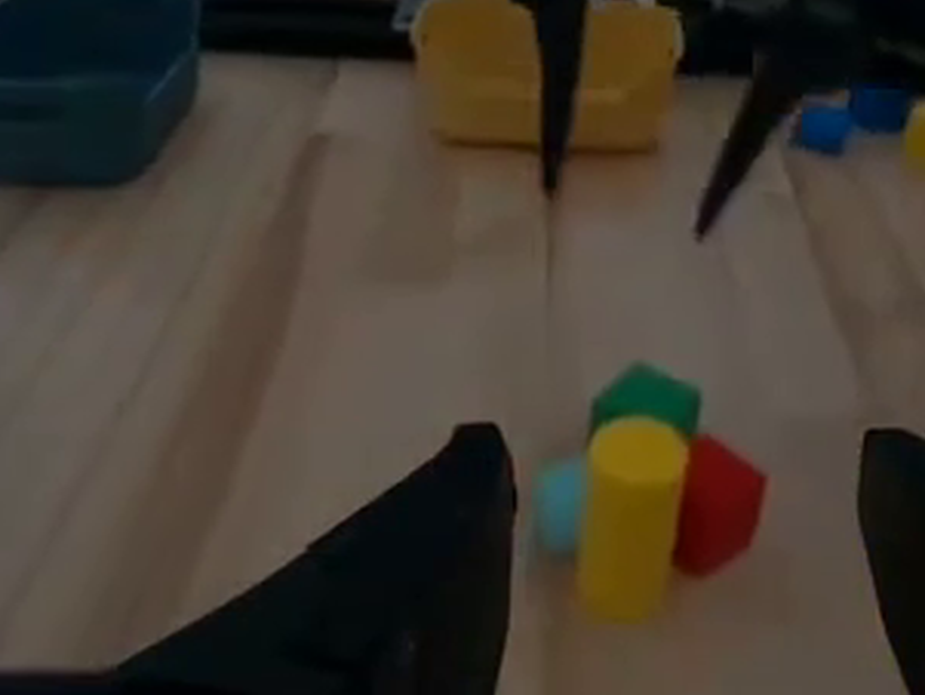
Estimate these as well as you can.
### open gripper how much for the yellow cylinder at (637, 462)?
About 27 millimetres

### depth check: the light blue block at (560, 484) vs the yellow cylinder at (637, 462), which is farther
The light blue block

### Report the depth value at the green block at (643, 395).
About 346 millimetres

